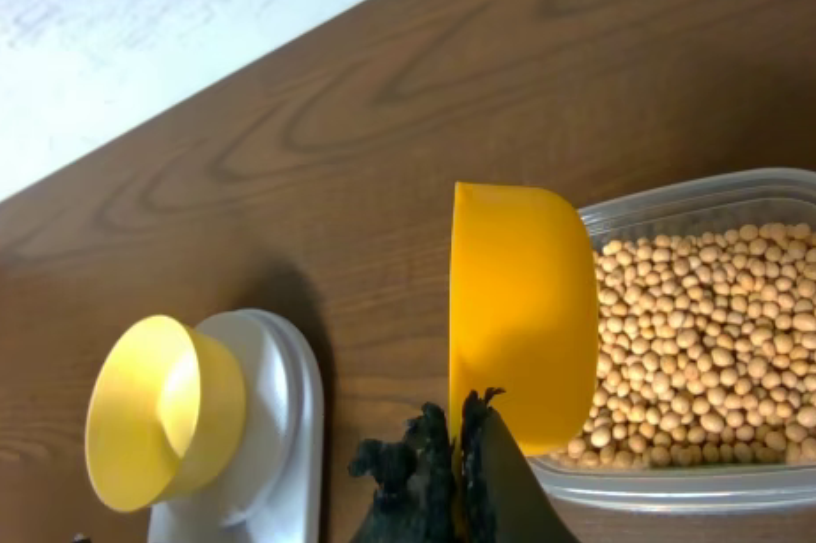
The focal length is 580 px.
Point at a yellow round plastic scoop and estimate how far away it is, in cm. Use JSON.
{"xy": [167, 398], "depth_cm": 40.7}
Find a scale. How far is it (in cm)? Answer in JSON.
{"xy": [241, 527], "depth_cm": 36.4}
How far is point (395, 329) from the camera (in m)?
0.376
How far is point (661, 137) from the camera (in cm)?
31.8
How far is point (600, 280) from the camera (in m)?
0.257
